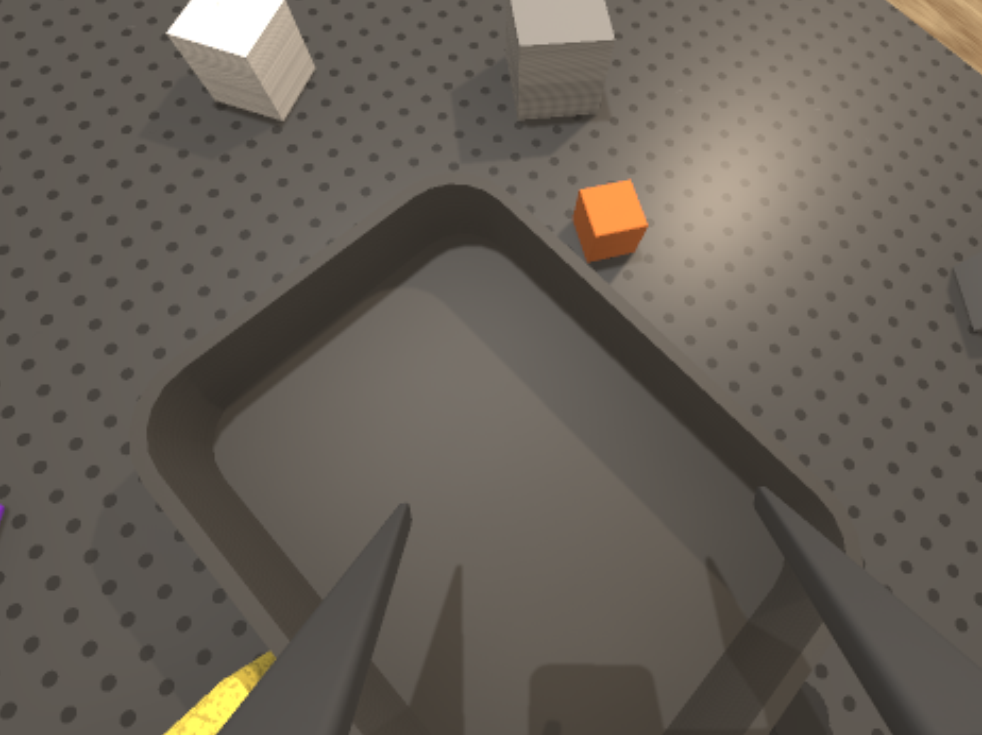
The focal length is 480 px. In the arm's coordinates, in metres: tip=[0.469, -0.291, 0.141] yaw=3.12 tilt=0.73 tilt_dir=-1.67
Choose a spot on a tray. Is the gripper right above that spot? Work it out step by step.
Tray: at (515, 481)
Going straight down, the gripper lands at: (556, 503)
Offset right in the picture ~ -0.015 m
Offset up in the picture ~ 0.009 m
Picture right, in the arm's axes = (cos(yaw), sin(yaw)) = (cos(3.12), sin(3.12)) = (-1.000, 0.022)
Picture up, in the arm's axes = (-sin(yaw), cos(yaw)) = (-0.022, -1.000)
Move = offset right * picture right + offset up * picture up = -0.015 * (-1.000, 0.022) + 0.009 * (-0.022, -1.000) = (0.015, -0.009) m
New position = tip + move = (0.469, -0.291) + (0.015, -0.009) = (0.484, -0.300) m
Distance to move = sqrt(0.015**2 + (-0.009)**2) = 0.017 m
Lined up (within 0.02 m)? 0.017 < 0.02, so yes
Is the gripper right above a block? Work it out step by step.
Block: at (608, 219)
Going straight down, the gripper lands at: (556, 503)
Offset right in the picture ~ 0.026 m
Offset up in the picture ~ 0.110 m
Picture right, in the arm's axes = (cos(yaw), sin(yaw)) = (cos(3.12), sin(3.12)) = (-1.000, 0.022)
Picture up, in the arm's axes = (-sin(yaw), cos(yaw)) = (-0.022, -1.000)
Move = offset right * picture right + offset up * picture up = 0.026 * (-1.000, 0.022) + 0.110 * (-0.022, -1.000) = (-0.028, -0.109) m
New position = tip + move = (0.469, -0.291) + (-0.028, -0.109) = (0.441, -0.400) m
Distance to move = sqrt((-0.028)**2 + (-0.109)**2) = 0.113 m
Lined up (within 0.02 m)? 0.113 >= 0.02, so no
